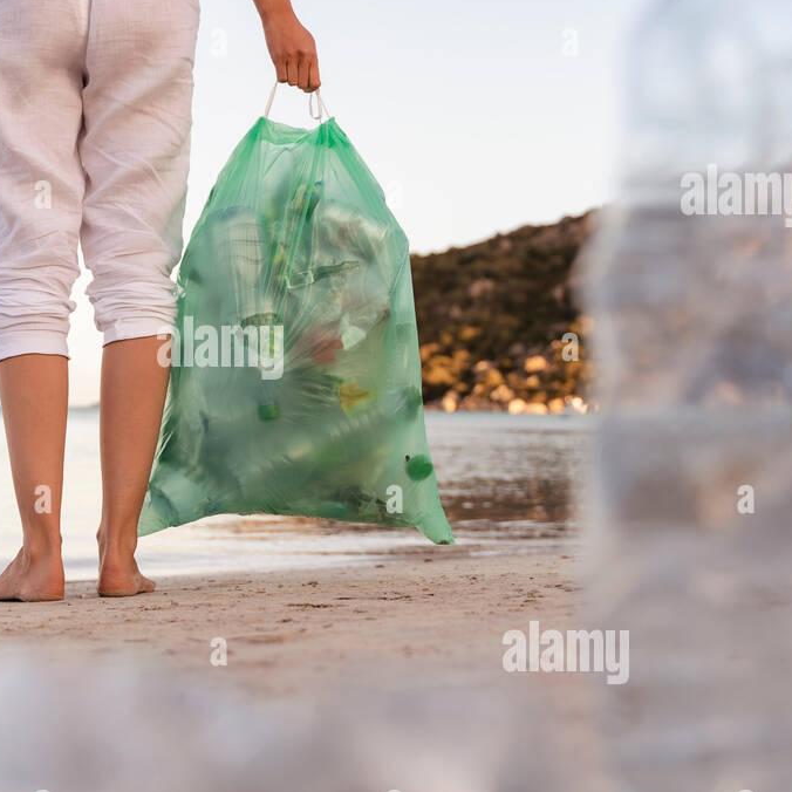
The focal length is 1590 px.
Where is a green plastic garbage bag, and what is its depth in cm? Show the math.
Pixel: (295, 348)
Opposite edges: (298, 516), (313, 101)
Apparent size = √((313 − 298)² + (516 − 101)²) = 415 px
Actual size ≈ 67.3 cm
Depth = focal length × actual size / apparent size = 1590 × 67.3 / 415 = 257.8 cm
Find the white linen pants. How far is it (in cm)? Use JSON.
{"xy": [82, 123], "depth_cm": 232.2}
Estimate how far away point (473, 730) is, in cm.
145.1
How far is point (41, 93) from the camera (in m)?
2.269
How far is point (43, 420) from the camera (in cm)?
225.7
